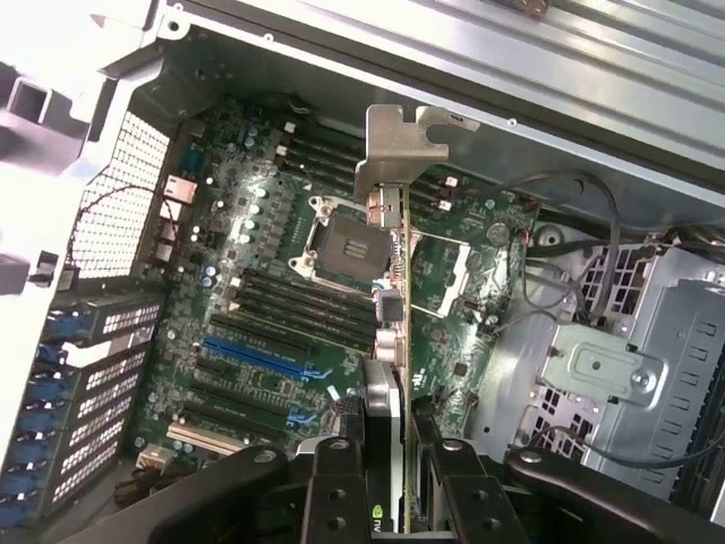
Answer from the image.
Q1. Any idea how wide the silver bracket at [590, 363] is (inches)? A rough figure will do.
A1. About 2 inches

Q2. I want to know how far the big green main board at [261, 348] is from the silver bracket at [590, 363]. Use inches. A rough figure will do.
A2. About 10 inches

